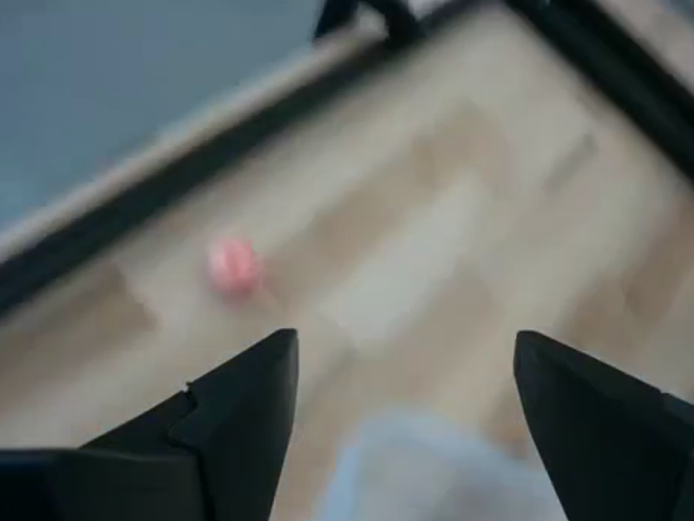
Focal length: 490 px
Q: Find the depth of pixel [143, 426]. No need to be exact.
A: Approximately 6 centimeters.
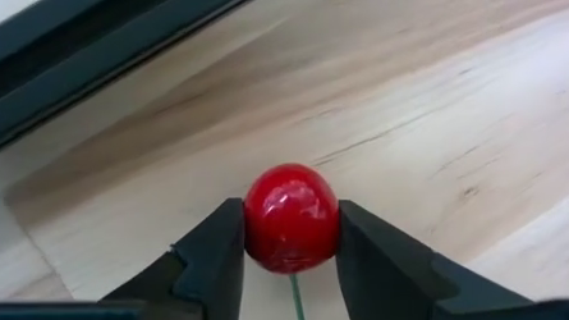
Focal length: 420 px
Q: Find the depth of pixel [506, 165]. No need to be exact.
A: Approximately 13 centimeters.
